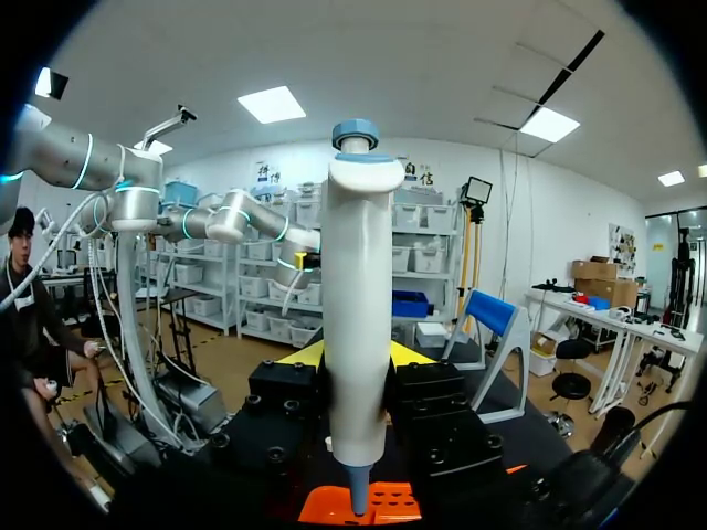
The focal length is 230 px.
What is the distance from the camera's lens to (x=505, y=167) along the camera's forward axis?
2495 millimetres

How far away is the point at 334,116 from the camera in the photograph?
2.30 metres

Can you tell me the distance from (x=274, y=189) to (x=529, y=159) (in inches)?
142.95

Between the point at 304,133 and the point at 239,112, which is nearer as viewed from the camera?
the point at 239,112

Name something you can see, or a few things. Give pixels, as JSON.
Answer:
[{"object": "pipette", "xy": [359, 320]}, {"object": "orange tray", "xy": [376, 502]}]

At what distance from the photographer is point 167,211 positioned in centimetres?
72.9

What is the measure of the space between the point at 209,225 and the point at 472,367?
1009mm

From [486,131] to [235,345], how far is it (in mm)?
3816

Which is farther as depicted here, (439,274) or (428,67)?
(439,274)

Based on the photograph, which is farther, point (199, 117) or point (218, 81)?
point (199, 117)

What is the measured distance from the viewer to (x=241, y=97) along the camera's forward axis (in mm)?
1727

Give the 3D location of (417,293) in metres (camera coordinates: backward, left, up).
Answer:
(-2.562, -0.662, -0.393)

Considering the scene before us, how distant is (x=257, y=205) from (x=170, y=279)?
3.10 meters

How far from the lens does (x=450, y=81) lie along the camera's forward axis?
1474mm

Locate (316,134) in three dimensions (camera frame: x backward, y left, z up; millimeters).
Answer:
(-2730, 552, 1638)

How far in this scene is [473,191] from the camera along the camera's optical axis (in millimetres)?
1795

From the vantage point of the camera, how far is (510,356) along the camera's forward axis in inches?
85.91

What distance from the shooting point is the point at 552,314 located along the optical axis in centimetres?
235.3
